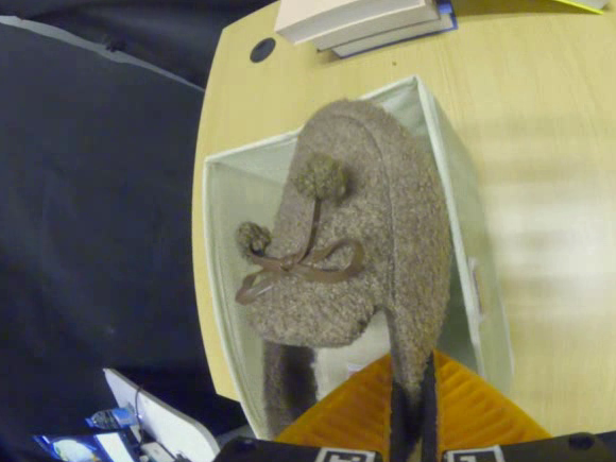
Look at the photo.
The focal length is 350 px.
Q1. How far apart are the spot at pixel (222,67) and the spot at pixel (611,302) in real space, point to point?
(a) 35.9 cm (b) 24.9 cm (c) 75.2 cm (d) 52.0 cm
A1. c

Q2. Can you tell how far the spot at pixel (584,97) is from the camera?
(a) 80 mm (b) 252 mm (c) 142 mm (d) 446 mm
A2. b

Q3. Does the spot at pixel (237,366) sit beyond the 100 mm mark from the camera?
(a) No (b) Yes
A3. b

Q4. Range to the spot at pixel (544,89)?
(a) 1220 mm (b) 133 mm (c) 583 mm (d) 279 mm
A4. d

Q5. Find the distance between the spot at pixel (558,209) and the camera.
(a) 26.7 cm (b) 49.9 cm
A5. a

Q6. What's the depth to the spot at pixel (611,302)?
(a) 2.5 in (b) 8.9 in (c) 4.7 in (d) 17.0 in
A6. b

